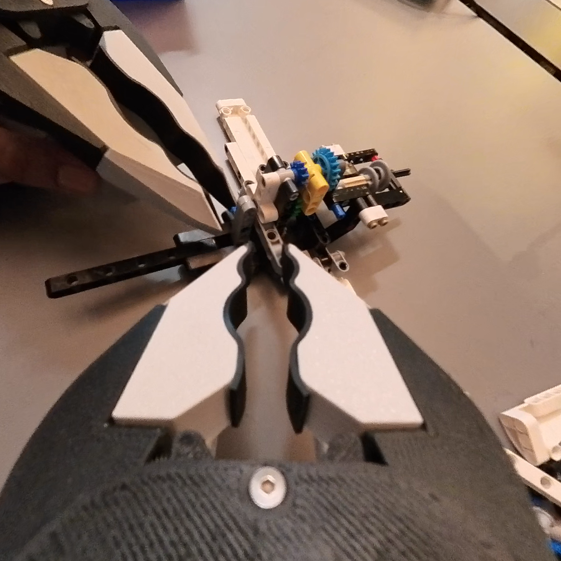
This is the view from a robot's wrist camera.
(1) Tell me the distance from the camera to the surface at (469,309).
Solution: 7.9 inches
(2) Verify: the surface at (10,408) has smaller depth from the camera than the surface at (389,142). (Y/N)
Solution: Y
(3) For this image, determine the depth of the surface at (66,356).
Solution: 6.2 inches
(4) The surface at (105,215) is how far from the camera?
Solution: 7.5 inches
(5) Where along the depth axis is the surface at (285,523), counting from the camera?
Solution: 1.8 inches
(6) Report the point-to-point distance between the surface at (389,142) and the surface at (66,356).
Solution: 10.4 inches
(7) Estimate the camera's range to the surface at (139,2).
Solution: 10.9 inches
